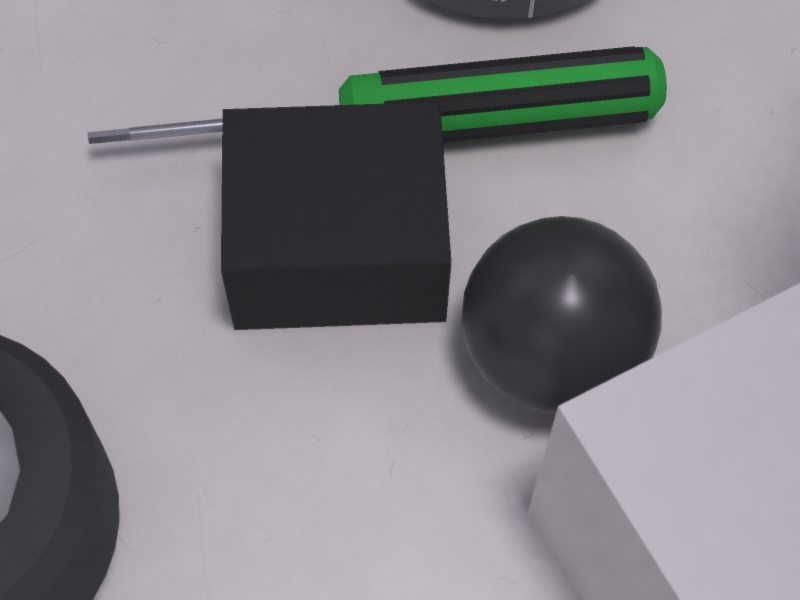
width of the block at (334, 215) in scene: 0.049 m
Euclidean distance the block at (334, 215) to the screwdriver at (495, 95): 0.056 m
